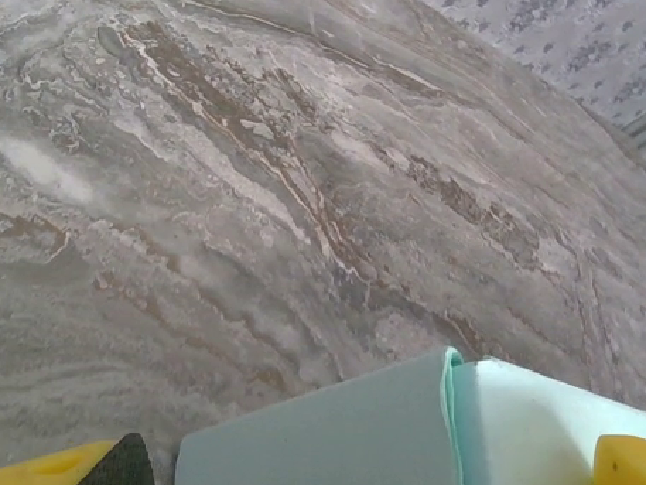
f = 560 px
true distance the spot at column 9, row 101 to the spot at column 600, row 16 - 57.3 cm
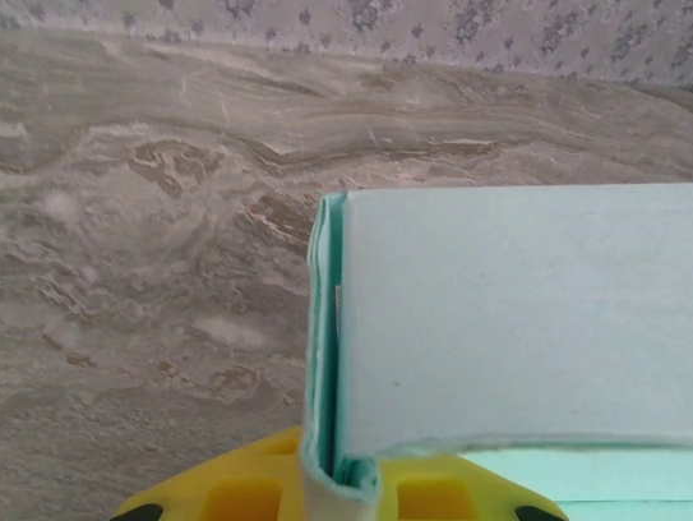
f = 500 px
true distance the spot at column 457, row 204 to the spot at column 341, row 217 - 1.5 cm
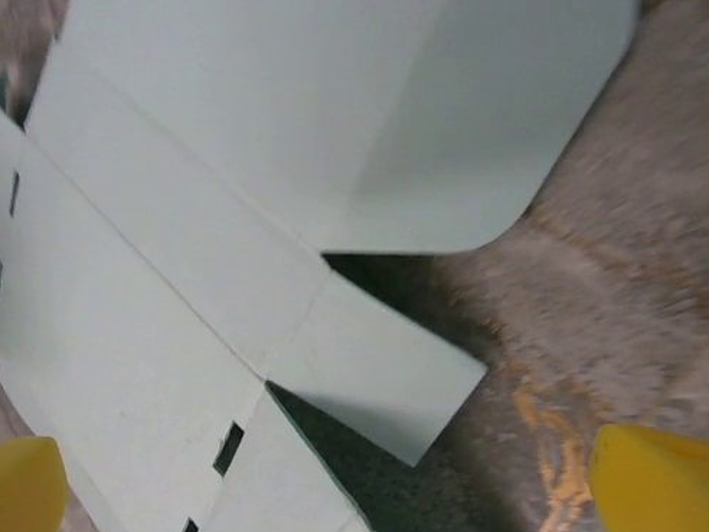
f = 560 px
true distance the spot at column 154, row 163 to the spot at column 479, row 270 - 10.4 cm
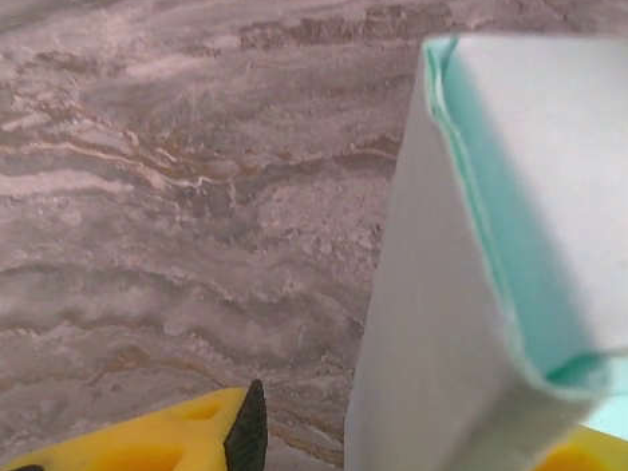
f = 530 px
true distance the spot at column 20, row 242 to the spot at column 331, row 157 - 10.6 cm
